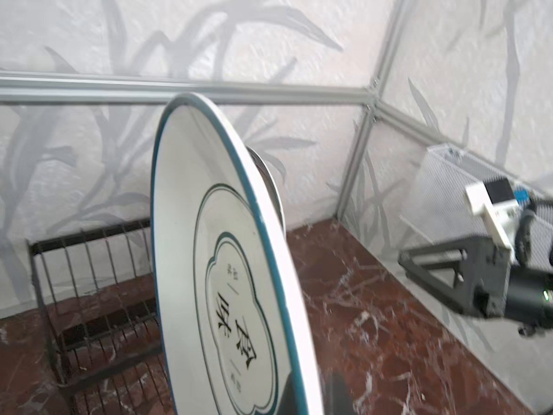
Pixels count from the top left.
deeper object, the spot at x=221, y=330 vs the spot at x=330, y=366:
the spot at x=330, y=366
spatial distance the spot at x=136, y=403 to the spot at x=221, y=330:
0.48 meters
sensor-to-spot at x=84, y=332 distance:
0.57 meters
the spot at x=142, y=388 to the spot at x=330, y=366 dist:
0.34 meters
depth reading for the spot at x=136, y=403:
0.54 meters
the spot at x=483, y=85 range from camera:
0.62 meters
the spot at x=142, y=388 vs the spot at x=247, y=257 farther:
the spot at x=142, y=388
